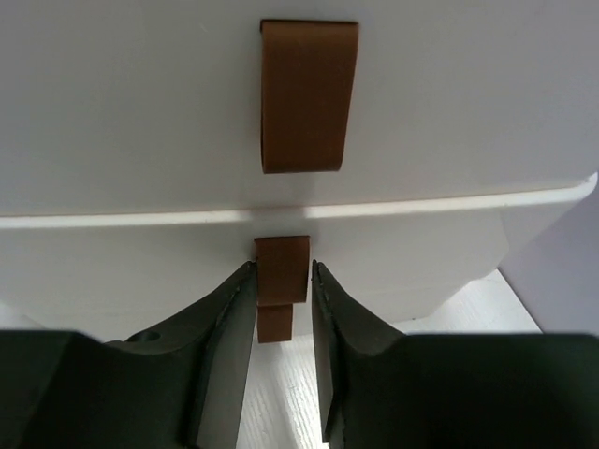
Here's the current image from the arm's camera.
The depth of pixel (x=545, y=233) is 26.2cm.
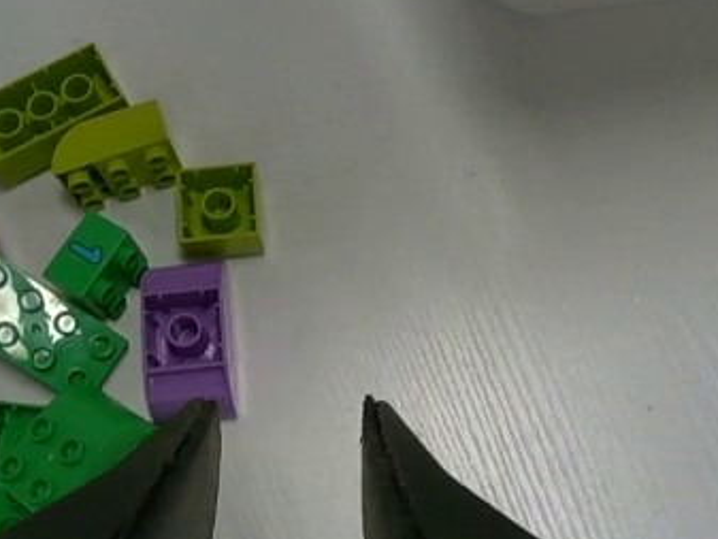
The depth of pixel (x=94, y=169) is 33.5cm.
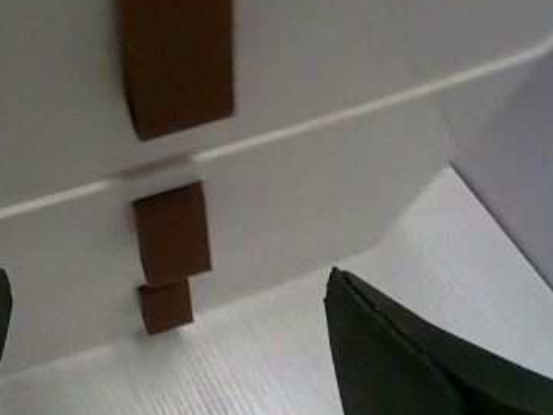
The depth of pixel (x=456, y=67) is 17.4cm.
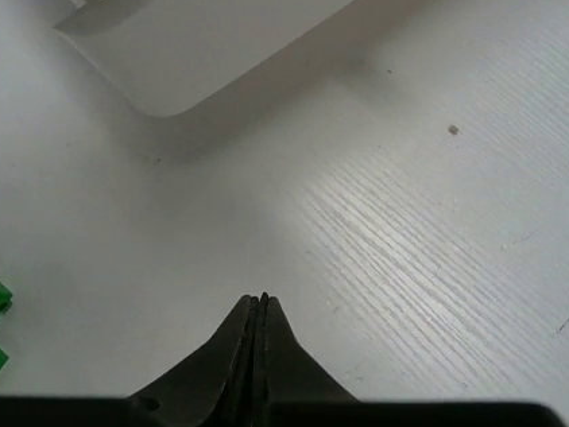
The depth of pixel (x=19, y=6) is 40.8cm.
